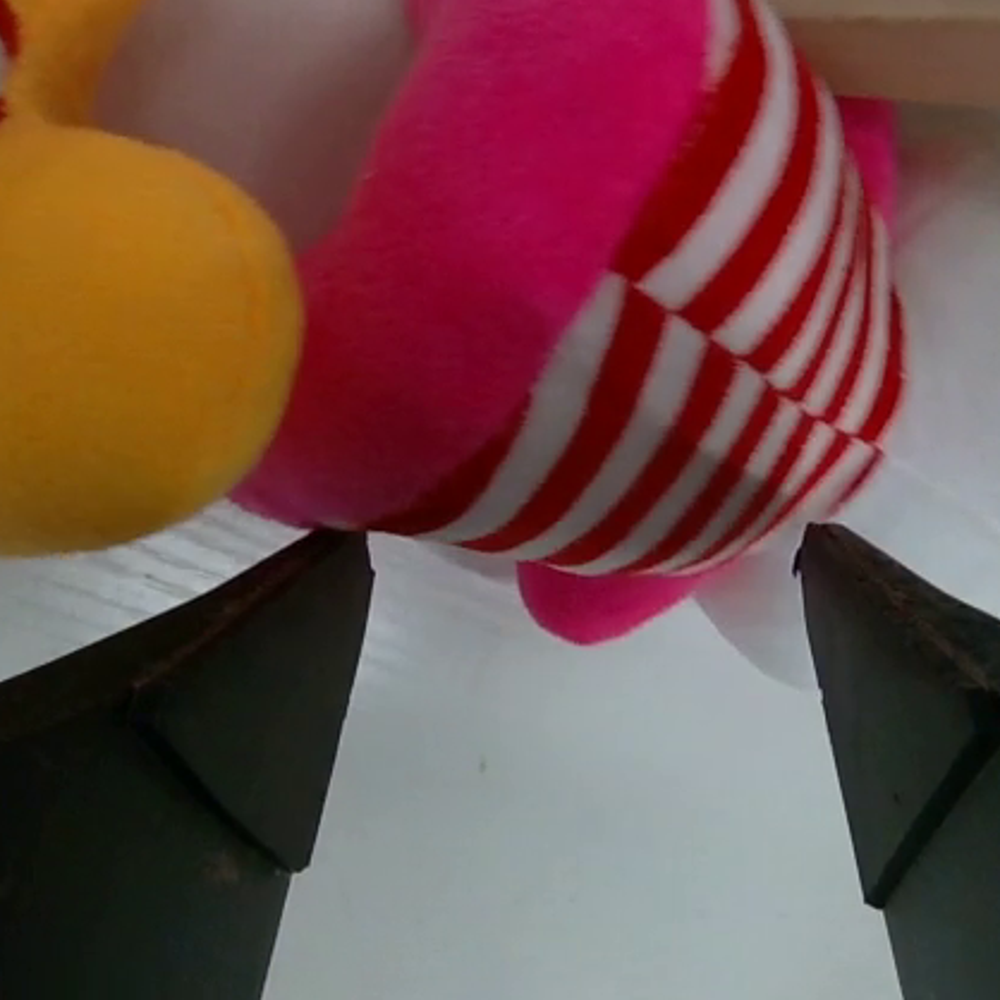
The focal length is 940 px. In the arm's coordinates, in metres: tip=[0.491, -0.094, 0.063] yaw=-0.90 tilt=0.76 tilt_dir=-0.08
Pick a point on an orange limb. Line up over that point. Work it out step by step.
Orange limb: at (65, 331)
Spot straight below the gripper: (584, 541)
Offset right in the image ~ -0.065 m
Offset up in the image ~ 0.048 m
Image right, in the arm's axes = (cos(yaw), sin(yaw)) = (cos(-0.90), sin(-0.90)) = (0.622, -0.783)
Image up, in the arm's axes = (-sin(yaw), cos(yaw)) = (0.783, 0.622)
Move = offset right * image right + offset up * image up = -0.065 * (0.622, -0.783) + 0.048 * (0.783, 0.622) = (-0.003, 0.081) m
New position = tip + move = (0.491, -0.094) + (-0.003, 0.081) = (0.488, -0.013) m
Distance to move = sqrt((-0.003)**2 + 0.081**2) = 0.081 m
Lined up before the move (within 0.02 m)? 0.081 >= 0.02, so no
